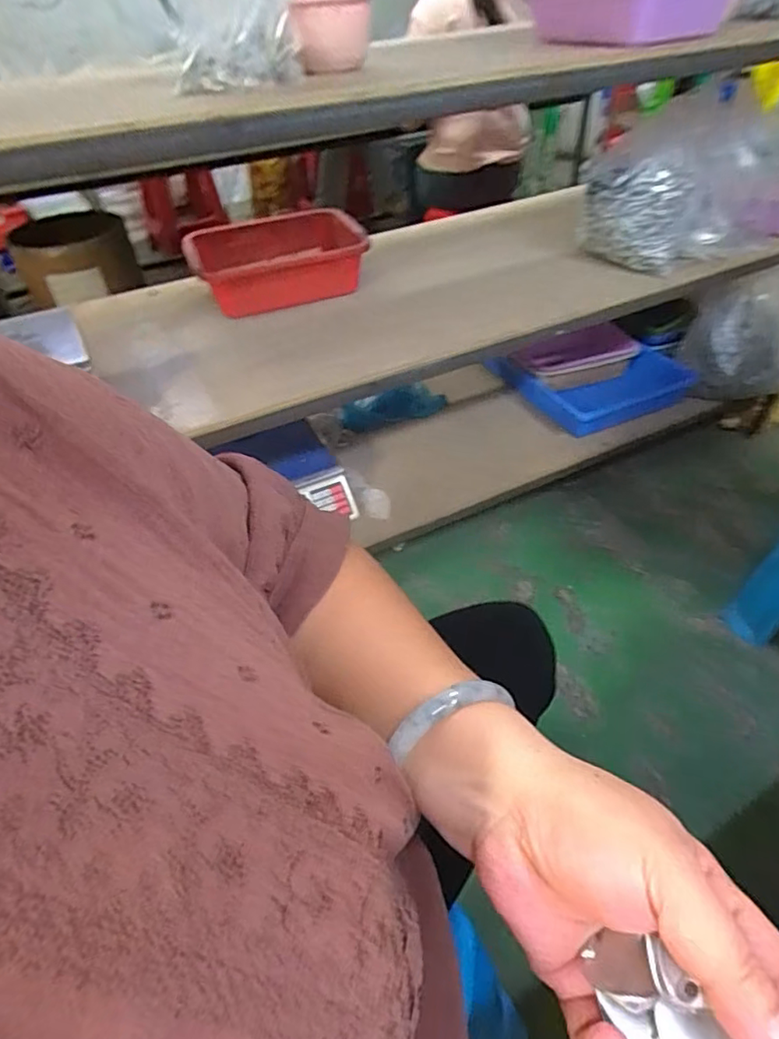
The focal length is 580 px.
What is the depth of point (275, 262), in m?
1.118
